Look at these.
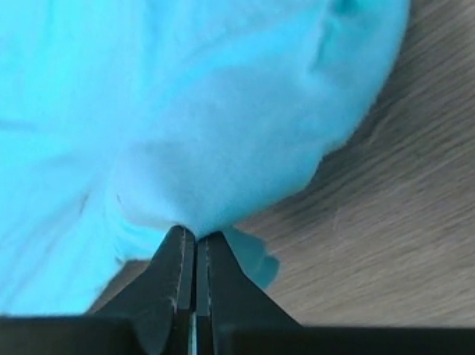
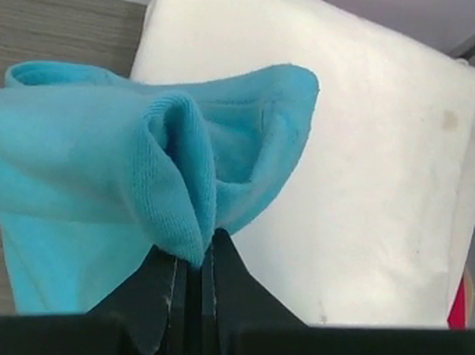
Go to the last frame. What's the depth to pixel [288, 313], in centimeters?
Pixel [288, 313] sits 9 centimetres from the camera.
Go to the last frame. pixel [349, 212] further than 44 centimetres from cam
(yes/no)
No
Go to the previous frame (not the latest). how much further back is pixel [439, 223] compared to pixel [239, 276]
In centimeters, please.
The distance from the camera to pixel [439, 223] exceeds that to pixel [239, 276] by 15 centimetres.
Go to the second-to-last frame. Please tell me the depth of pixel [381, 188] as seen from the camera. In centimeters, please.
Pixel [381, 188] appears at a camera distance of 27 centimetres.
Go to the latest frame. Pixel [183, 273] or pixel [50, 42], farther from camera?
When pixel [183, 273] and pixel [50, 42] are compared by camera distance, the farther is pixel [50, 42].
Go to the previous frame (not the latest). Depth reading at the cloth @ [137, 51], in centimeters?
The cloth @ [137, 51] appears at a camera distance of 33 centimetres.
